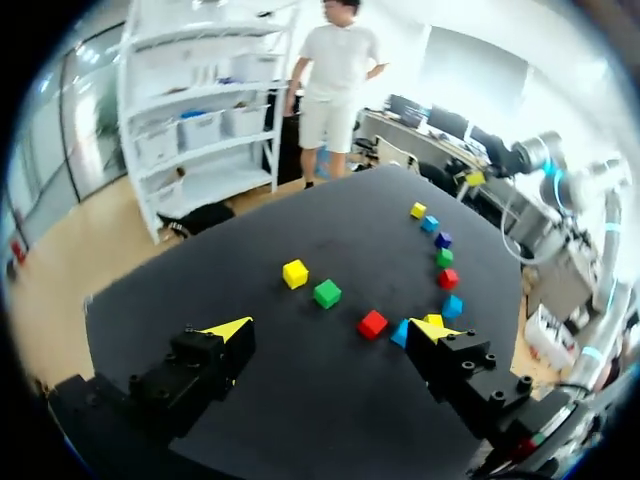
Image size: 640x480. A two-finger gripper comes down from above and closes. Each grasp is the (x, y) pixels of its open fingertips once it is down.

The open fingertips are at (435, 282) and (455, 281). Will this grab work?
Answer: Yes

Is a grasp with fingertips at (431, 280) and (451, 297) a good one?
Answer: No

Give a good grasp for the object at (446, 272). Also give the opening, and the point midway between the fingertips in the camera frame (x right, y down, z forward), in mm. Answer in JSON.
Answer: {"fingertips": [[440, 271], [452, 293]], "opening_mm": 63, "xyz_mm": [256, 82, 405]}

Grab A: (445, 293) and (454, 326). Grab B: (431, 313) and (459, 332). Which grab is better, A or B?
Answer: A

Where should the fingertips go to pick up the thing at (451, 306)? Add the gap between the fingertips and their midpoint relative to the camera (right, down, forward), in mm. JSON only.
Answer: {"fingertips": [[440, 303], [459, 316]], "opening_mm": 52, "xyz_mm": [237, 129, 353]}

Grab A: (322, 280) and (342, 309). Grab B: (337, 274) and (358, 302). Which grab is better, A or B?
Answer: A

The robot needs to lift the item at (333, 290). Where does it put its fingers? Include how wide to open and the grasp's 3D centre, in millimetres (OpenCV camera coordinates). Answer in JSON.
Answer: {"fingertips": [[304, 304], [341, 285]], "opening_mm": 75, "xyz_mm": [-10, 82, 341]}

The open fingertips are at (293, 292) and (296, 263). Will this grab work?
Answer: Yes

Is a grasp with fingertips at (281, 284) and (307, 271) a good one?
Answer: Yes

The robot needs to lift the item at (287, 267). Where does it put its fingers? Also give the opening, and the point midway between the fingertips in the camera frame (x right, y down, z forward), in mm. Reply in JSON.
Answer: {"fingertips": [[274, 276], [315, 275]], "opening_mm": 72, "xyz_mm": [-60, 54, 357]}

